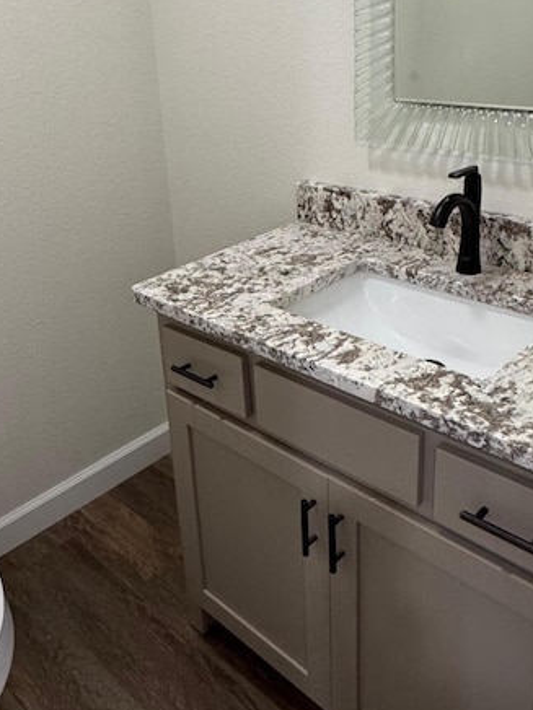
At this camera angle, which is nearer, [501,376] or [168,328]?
[501,376]

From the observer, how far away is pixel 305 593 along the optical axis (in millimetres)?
1415

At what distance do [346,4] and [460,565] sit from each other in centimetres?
112

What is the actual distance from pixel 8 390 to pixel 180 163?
808 millimetres

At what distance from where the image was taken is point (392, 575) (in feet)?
4.04

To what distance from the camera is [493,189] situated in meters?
1.39

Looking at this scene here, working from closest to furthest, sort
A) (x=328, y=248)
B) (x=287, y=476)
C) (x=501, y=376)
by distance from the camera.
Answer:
(x=501, y=376) < (x=287, y=476) < (x=328, y=248)

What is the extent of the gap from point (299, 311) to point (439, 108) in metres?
0.52

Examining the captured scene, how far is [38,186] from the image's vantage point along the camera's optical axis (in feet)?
5.75

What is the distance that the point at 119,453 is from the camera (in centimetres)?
227

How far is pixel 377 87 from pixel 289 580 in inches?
40.6

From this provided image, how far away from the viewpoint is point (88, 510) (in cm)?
220

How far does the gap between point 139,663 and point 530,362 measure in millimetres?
1190

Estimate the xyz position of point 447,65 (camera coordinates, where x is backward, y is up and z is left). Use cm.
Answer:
(-134, 59, -37)

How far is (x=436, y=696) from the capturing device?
4.19 ft

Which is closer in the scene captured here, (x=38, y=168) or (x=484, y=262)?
(x=484, y=262)

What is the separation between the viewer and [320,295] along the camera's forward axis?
1427 millimetres

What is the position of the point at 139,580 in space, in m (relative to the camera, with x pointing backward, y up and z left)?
(-1.97, -0.58, 0.34)

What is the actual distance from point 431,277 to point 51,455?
1265 mm

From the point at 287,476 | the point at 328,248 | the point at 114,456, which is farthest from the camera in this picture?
the point at 114,456

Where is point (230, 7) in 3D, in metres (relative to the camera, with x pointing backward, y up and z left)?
(-1.62, 0.88, 0.09)

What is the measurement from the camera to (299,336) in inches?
46.7

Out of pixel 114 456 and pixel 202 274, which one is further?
pixel 114 456
